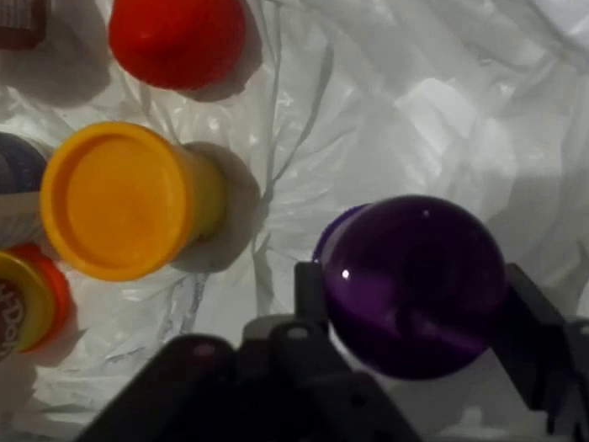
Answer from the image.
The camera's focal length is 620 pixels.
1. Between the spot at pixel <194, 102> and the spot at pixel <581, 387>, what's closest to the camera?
the spot at pixel <581, 387>
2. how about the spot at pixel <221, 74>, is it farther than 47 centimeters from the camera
no
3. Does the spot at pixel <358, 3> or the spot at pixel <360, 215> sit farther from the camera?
the spot at pixel <358, 3>
